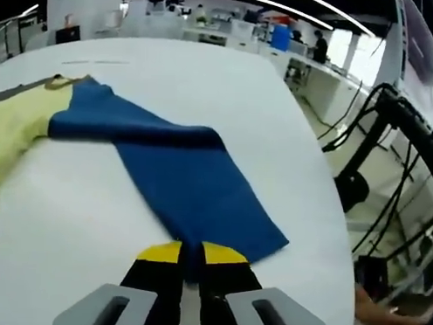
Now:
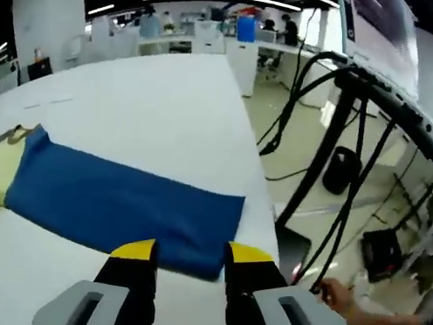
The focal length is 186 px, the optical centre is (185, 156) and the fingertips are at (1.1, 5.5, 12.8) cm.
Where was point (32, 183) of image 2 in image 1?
[85, 125]
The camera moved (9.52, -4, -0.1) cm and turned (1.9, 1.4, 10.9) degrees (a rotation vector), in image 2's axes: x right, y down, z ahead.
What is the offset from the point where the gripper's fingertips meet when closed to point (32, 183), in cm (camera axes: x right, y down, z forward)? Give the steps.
Same point in image 1: (85, 125)
Lens distortion: too large to triangulate
Depth ≈ 19.5 cm
Right of the camera ≈ -21.7 cm
Down from the camera ≈ 3.7 cm
Offset = (right, down, depth) - fingertips = (-21.7, 3.7, 19.5) - (1.1, 5.5, 12.8) = (-22.8, -1.8, 6.7) cm
Would the fingertips close on that exact spot? no
